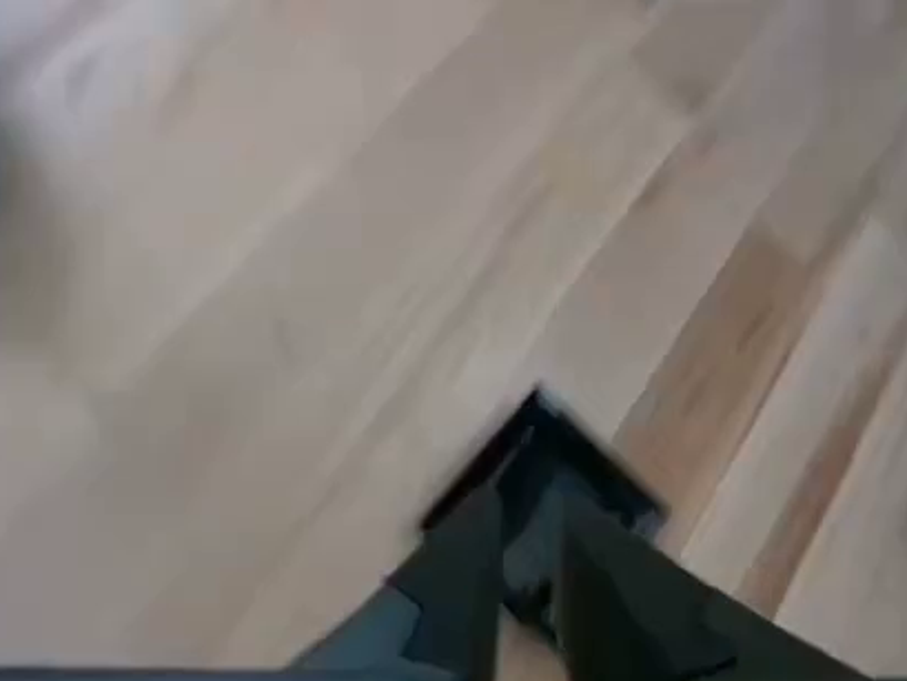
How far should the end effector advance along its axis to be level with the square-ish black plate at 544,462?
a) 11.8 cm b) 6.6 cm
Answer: a
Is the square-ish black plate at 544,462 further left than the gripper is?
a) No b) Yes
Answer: a
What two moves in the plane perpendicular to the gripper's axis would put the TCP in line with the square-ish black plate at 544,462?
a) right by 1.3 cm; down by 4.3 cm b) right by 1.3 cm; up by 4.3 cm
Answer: a
